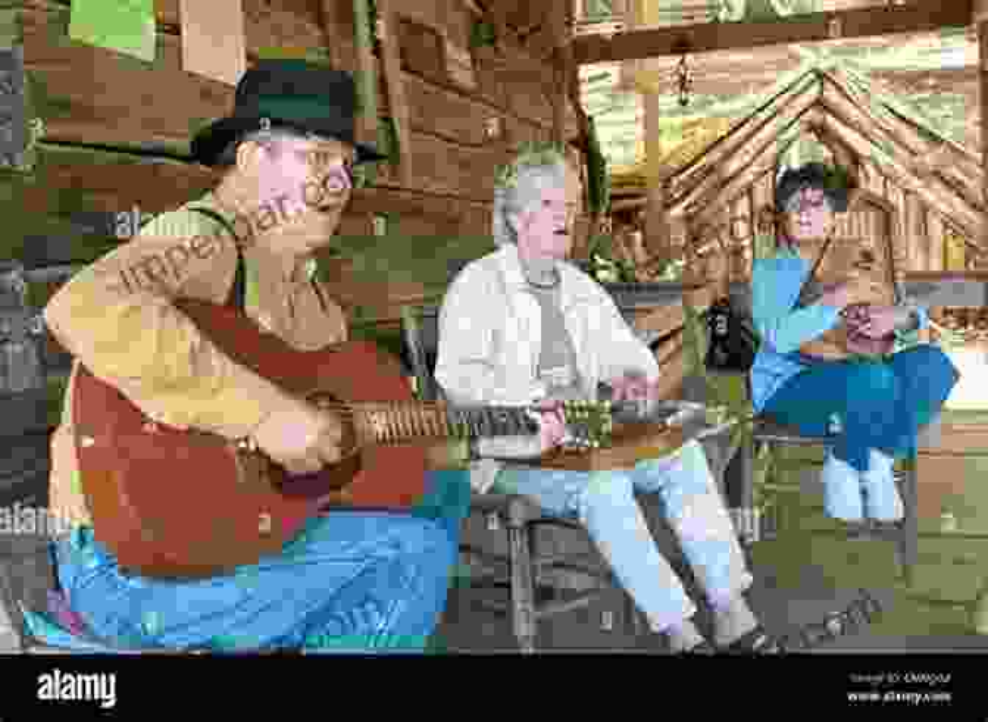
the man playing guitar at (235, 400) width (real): 0.41 m.
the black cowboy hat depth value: 2.25 m.
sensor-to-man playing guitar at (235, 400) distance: 2.10 m.
